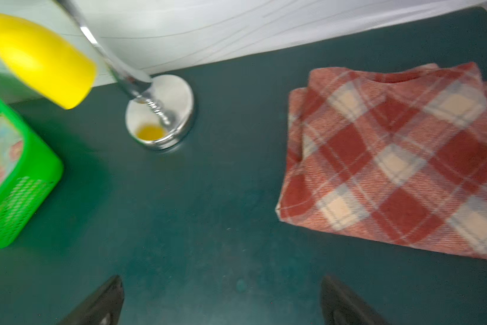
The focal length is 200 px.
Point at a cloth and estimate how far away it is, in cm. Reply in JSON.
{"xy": [391, 165], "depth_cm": 25.3}
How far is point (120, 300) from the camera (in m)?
0.098
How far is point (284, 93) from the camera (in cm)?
36.1
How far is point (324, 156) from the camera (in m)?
0.263
